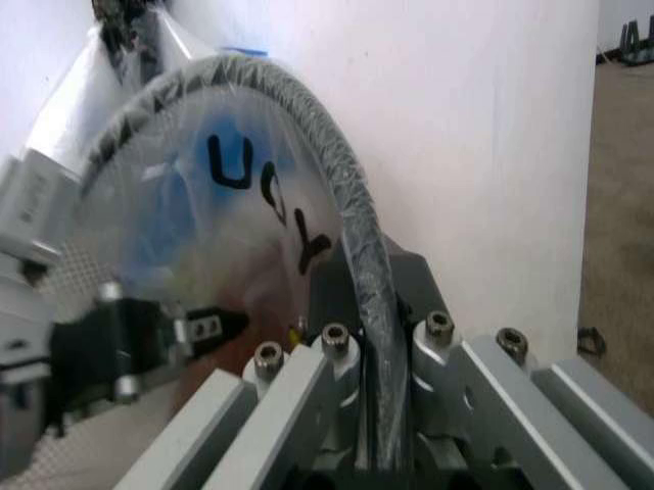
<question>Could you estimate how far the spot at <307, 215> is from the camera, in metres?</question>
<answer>0.155 m.</answer>
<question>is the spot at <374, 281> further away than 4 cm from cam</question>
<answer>Yes.</answer>
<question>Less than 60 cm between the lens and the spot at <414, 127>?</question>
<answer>Yes.</answer>
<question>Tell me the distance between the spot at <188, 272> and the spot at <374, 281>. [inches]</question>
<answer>5.6 in.</answer>
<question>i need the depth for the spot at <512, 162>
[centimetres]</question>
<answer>42.2 cm.</answer>
